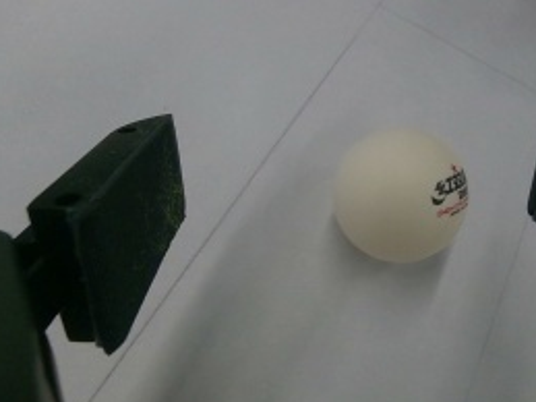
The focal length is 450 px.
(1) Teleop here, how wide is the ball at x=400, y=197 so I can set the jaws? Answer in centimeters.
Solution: About 3.8cm
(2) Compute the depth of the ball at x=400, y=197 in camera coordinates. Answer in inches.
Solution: About 4.6in
